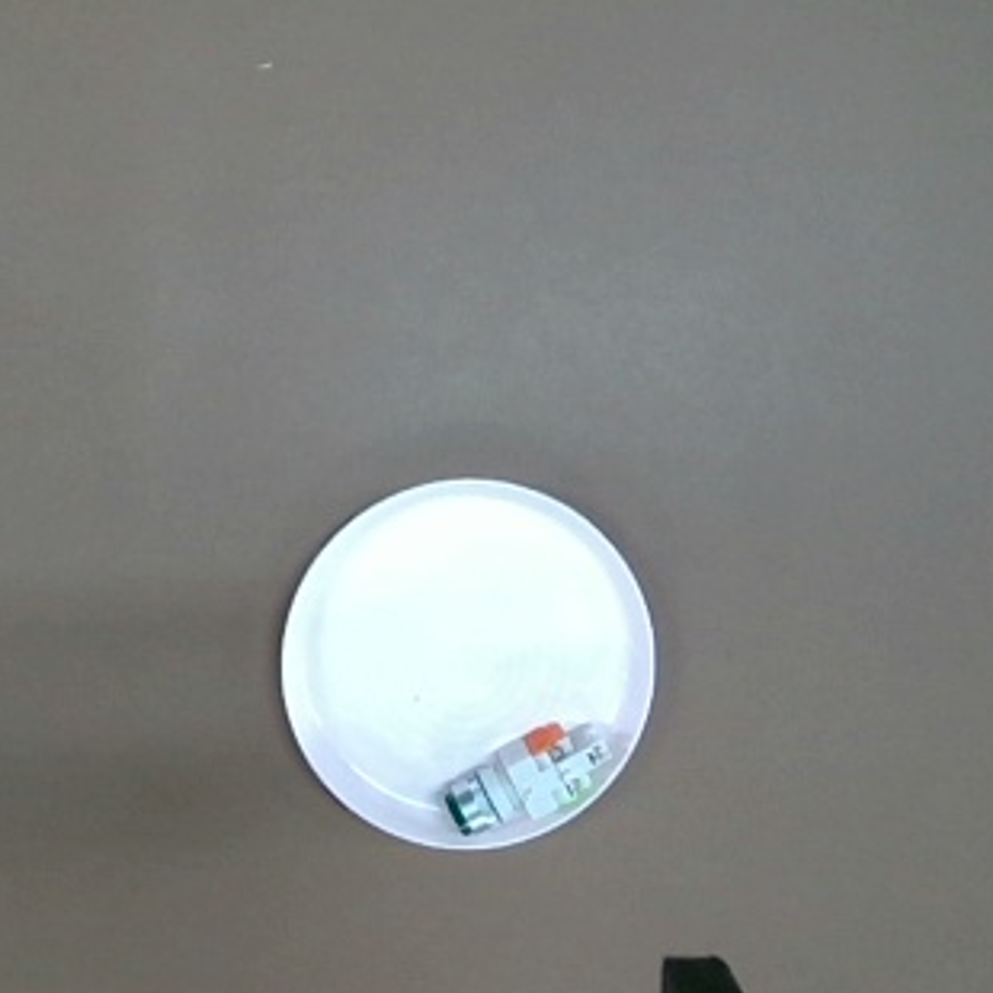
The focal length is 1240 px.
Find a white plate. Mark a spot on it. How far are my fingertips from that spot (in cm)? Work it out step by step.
Where the fingertips would meet: at (297, 985), depth: about 16.4 cm
White plate: at (469, 616), depth: about 62.5 cm
Ahead = object depth - fingertip depth = 62.5 - 16.4 = 46.1 cm
Right of the fingertips: about 5.6 cm
Down from the fingertips: about -1.8 cm
Straight-line distance = sqrt(ahead^2 + right^2 + down^2) = sqrt(46.1^2 + 5.6^2 + (-1.8)^2) = 46.5 cm
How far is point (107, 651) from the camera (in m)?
0.627
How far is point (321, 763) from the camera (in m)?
0.616
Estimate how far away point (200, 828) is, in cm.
63.4
